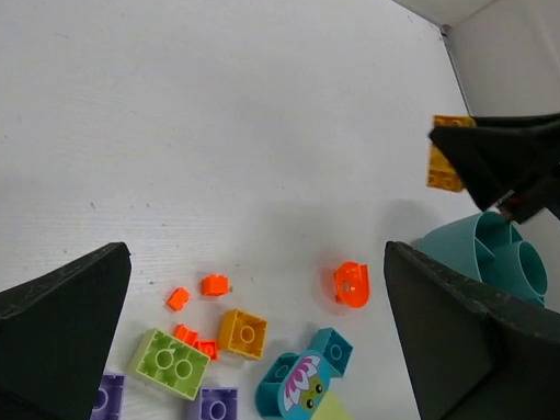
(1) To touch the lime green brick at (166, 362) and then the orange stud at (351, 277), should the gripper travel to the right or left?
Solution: right
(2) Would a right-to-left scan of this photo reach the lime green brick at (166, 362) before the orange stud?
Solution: no
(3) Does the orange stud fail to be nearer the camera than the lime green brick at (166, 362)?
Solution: yes
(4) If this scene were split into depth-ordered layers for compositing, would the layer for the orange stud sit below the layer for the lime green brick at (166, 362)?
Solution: yes
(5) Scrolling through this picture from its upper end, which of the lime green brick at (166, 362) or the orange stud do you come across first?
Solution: the orange stud
